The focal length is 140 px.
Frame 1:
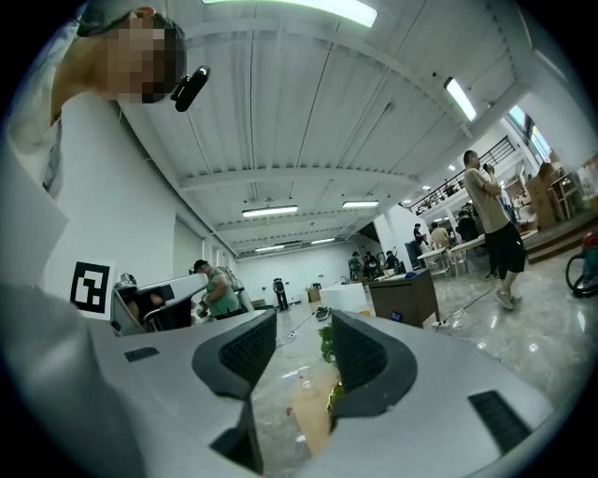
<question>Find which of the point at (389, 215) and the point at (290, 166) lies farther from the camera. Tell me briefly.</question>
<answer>Probably the point at (389, 215).</answer>
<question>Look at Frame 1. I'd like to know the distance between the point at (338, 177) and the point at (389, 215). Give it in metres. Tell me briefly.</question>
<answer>Somewhere around 3.16 m.</answer>
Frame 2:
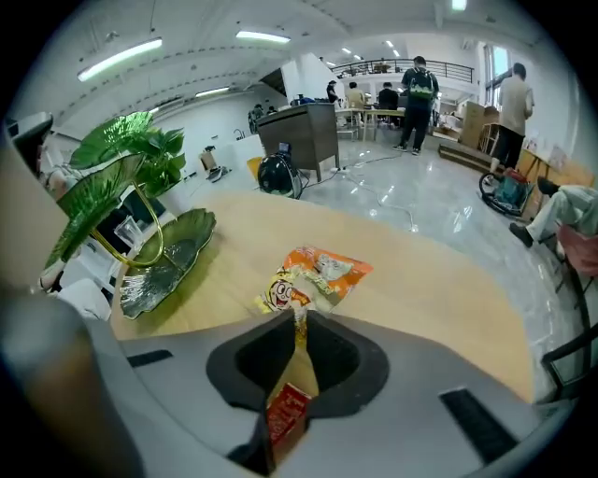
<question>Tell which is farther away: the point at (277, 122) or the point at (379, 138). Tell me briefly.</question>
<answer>The point at (379, 138).</answer>
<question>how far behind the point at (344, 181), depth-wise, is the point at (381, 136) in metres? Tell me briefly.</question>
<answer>Just about 1.43 m.</answer>
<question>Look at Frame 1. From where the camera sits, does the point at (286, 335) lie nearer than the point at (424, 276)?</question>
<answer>Nope</answer>
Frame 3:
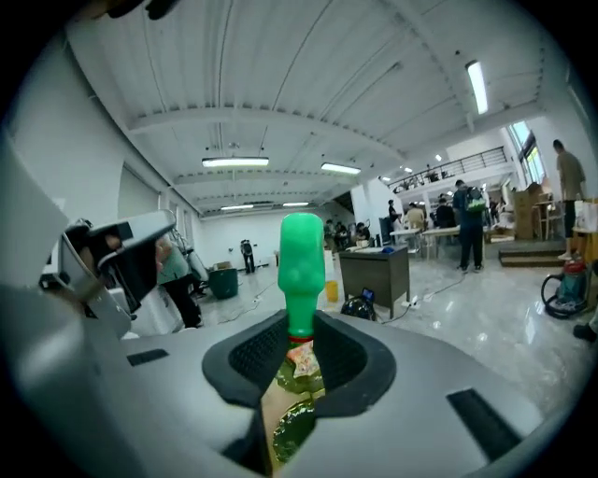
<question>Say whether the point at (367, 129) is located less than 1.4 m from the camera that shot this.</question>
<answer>Nope</answer>
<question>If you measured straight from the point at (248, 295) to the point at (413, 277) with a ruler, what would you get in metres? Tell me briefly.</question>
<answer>About 3.28 m, straight-line.</answer>
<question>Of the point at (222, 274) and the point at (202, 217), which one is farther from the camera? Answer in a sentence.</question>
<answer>The point at (202, 217) is more distant.</answer>
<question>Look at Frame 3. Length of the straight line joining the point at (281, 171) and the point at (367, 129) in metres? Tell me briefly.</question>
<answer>~2.27 m</answer>
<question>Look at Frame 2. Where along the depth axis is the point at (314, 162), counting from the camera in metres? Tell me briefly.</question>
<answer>Roughly 1.28 m.</answer>
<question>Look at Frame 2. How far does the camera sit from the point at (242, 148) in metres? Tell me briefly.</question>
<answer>2.67 m, roughly.</answer>
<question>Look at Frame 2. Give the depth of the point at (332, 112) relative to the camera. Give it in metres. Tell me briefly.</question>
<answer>1.15 m from the camera.</answer>
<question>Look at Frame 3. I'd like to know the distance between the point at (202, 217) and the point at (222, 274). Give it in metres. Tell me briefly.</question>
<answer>Looks like 3.37 m.</answer>
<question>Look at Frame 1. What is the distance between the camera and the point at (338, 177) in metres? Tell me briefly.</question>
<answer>Roughly 2.55 m from the viewpoint.</answer>
